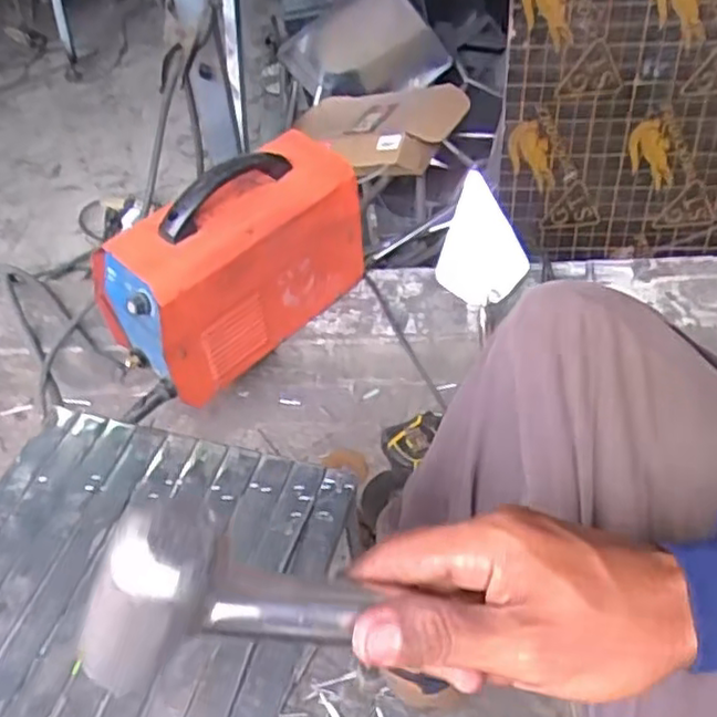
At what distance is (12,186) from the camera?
192.6 cm

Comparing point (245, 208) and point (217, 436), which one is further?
point (217, 436)

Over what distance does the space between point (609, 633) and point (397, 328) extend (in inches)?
29.93

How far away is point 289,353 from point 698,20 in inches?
27.29

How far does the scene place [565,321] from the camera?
46.9cm

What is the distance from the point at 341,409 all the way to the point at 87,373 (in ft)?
1.199

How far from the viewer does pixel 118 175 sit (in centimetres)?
192.2

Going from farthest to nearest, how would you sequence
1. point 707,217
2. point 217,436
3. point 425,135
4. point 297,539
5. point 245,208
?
point 425,135 → point 707,217 → point 217,436 → point 245,208 → point 297,539

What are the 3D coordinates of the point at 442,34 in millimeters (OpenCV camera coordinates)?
(186, -720, 1640)

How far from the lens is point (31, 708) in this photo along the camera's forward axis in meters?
0.431

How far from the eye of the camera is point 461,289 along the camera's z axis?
3.393 feet

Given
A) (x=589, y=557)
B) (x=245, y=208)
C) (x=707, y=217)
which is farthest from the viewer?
(x=707, y=217)

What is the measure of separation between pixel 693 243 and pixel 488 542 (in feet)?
3.388

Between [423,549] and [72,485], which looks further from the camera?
[72,485]

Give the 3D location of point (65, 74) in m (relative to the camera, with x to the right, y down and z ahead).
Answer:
(-0.909, -0.881, 2.290)

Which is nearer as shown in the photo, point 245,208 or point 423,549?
point 423,549

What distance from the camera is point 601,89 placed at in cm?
103.0

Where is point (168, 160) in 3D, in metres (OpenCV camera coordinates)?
(-0.497, -0.517, 1.931)

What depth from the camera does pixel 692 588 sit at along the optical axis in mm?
280

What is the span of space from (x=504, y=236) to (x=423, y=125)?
0.708 metres

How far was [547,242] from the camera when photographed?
1.153 m

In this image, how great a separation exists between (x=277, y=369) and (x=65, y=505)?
21.04 inches

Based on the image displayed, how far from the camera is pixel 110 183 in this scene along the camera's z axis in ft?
6.255
